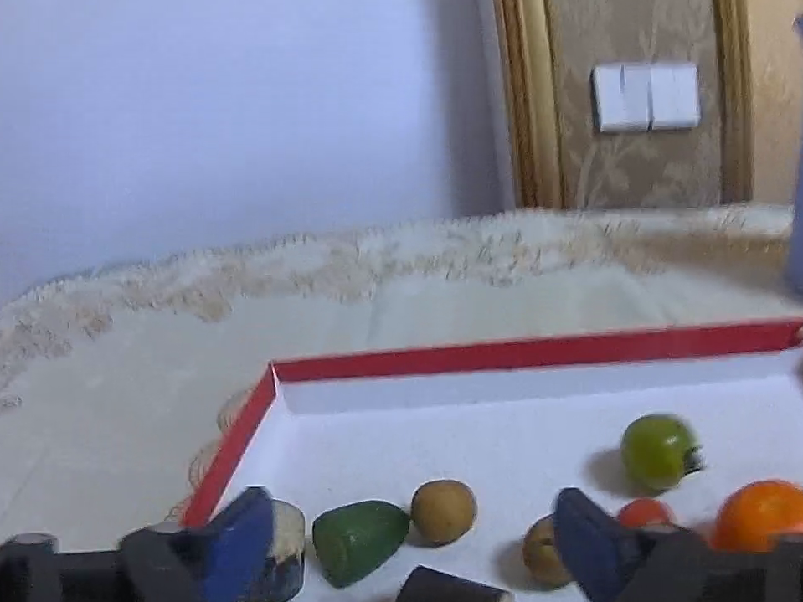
(1) How broad is the small brown round fruit at 443,506, in mm? Number only.
Solution: 27
(2) Checking: how far is the small brown round fruit at 443,506 from my camera right now, in mm? Number only.
Solution: 242
